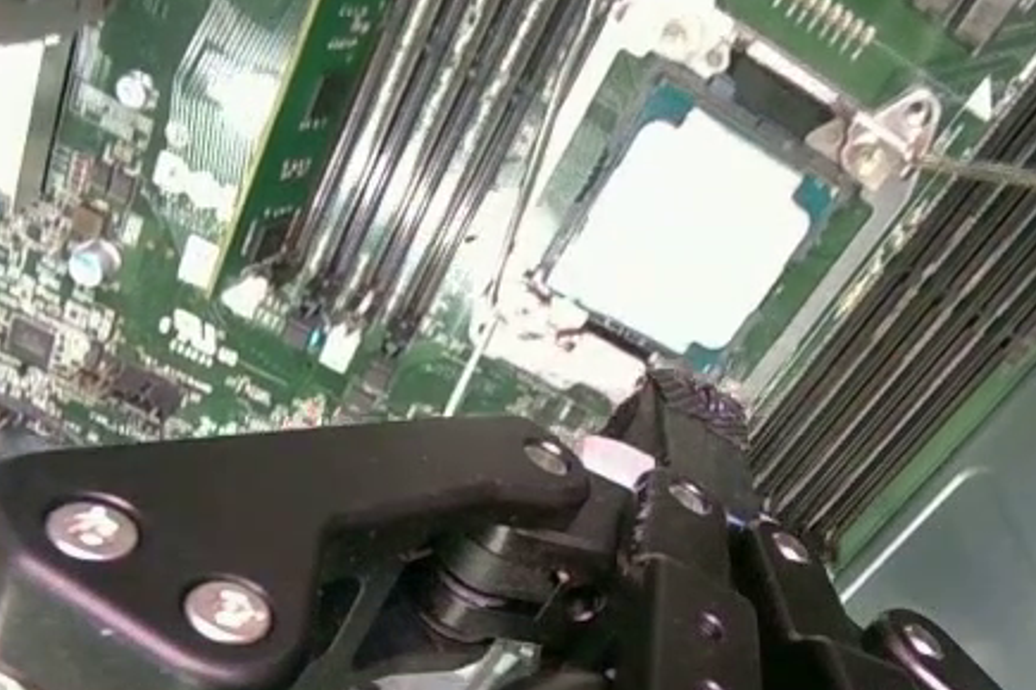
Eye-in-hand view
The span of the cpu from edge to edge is 4.4 cm.
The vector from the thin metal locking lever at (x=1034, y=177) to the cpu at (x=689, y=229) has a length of 7.6 cm.
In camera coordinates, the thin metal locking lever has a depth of 20.4 cm.
